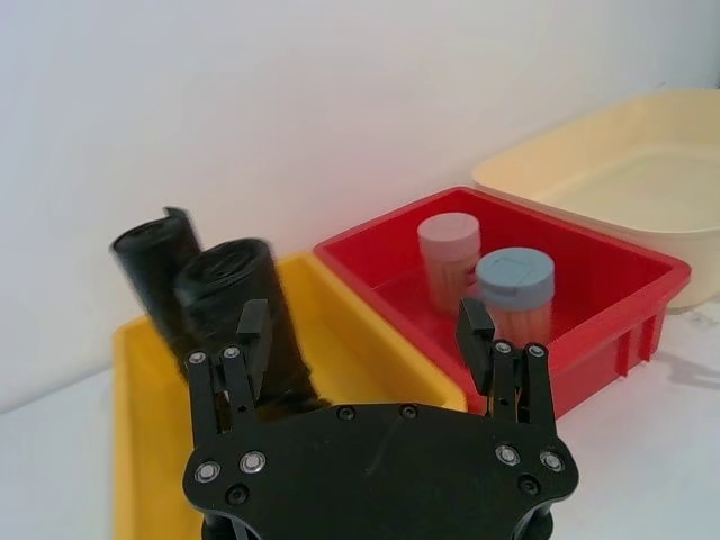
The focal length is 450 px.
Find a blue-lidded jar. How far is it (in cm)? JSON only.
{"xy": [515, 289], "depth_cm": 28.3}
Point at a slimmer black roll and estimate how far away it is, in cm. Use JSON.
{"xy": [152, 263], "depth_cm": 25.8}
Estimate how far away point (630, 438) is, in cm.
26.7
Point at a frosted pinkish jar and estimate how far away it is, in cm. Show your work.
Location: (448, 259)
Opposite edges: (447, 212), (455, 314)
Apparent size = √((455 - 447)² + (314 - 212)²) = 102 px
Physical size ≈ 8.9 cm
Depth = focal length · physical size / apparent size = 450 · 8.9 / 102 = 39.3 cm
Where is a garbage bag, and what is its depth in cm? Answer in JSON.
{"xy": [224, 276], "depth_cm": 20.5}
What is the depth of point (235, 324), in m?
0.20
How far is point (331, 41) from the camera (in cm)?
42.9
